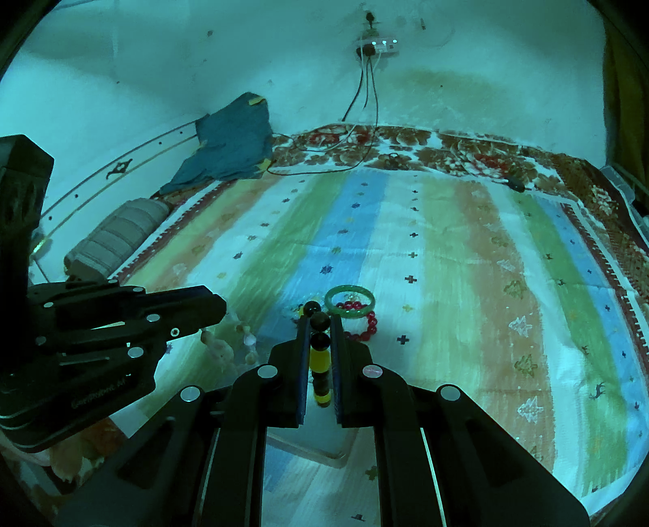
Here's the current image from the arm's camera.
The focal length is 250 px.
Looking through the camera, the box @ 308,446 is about 6.5 inches away.
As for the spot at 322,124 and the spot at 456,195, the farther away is the spot at 322,124.
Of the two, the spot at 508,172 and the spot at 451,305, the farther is the spot at 508,172.
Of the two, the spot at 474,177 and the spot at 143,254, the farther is the spot at 474,177.
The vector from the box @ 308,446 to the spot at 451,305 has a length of 10.8 inches.
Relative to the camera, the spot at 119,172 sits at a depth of 28.4 inches.
